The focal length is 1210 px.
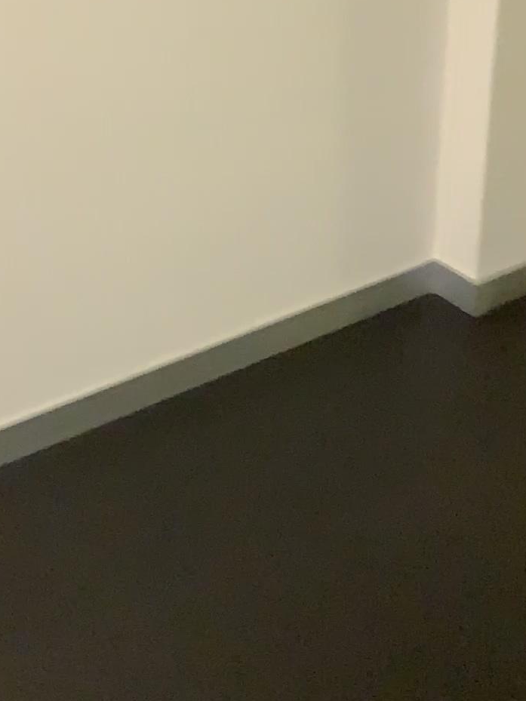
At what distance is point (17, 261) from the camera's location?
2059 mm

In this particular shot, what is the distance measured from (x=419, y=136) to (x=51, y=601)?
3.89ft

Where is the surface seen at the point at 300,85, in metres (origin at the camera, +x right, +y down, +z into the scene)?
(0.07, -0.50, 2.24)

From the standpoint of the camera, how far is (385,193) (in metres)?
2.52

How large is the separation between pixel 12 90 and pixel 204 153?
42cm

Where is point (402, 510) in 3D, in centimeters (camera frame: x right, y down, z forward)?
(24, 27, 213)

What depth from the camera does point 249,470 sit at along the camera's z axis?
87.4 inches

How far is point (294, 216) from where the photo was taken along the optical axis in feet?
7.85

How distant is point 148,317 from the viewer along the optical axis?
90.1 inches

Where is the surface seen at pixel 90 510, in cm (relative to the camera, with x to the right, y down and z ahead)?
(-30, 28, 213)

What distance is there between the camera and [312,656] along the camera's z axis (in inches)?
73.3

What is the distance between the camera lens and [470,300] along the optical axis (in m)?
2.63

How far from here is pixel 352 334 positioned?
8.41 feet

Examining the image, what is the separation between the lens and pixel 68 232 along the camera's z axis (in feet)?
6.87
